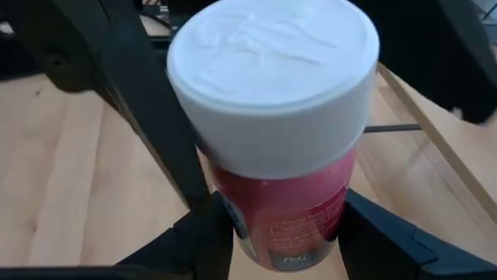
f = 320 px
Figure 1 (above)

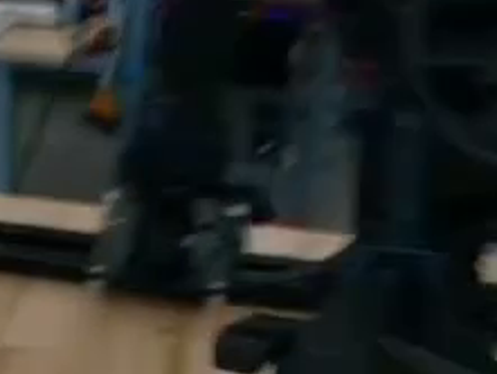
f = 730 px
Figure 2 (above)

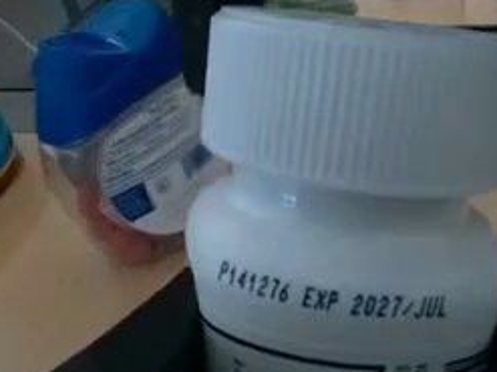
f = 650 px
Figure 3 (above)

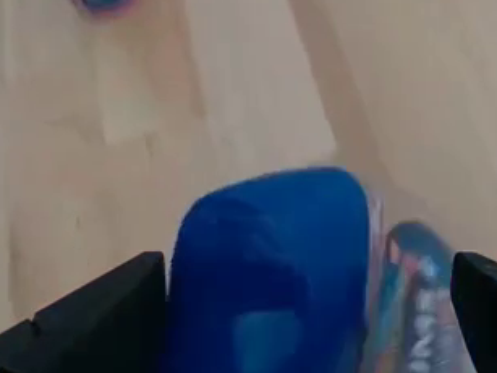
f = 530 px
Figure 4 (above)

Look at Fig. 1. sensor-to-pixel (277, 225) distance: 7.2 centimeters.
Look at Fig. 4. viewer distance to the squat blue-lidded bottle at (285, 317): 8.8 centimeters.
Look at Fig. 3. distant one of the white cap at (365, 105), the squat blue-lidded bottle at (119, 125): The squat blue-lidded bottle.
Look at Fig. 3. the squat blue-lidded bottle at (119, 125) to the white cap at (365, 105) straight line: 16.2 centimeters.
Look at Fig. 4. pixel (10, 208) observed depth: 22.1 centimeters.
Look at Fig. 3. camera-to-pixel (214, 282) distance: 8.1 centimeters.
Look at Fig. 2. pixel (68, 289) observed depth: 63.6 centimeters.
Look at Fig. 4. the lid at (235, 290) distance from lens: 9.1 centimeters.
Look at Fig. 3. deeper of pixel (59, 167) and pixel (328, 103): Pixel (59, 167).
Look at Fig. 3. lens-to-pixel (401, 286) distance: 7.4 centimeters.
